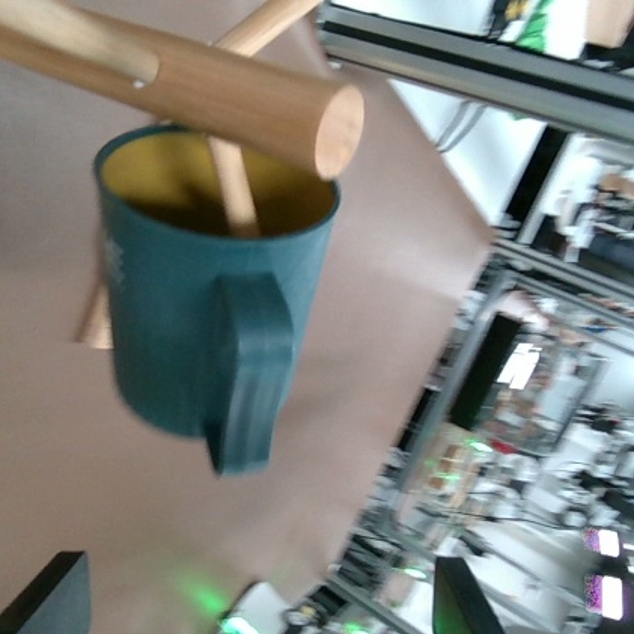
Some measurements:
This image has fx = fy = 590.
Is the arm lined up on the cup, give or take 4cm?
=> nope
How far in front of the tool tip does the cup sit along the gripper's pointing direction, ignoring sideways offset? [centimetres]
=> 3.0cm
